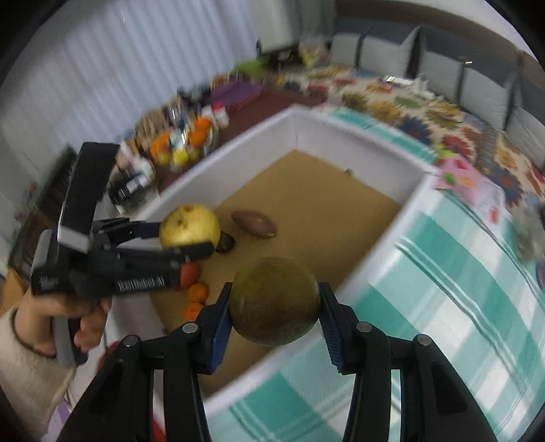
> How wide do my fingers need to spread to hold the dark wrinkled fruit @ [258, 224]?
I'd put it at 3.7 cm.
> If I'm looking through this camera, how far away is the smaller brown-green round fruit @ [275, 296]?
9.0 cm, roughly.
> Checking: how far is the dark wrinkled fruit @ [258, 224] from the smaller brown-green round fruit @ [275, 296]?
About 23.7 cm.
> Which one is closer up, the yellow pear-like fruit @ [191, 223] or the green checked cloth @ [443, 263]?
The yellow pear-like fruit is closer.
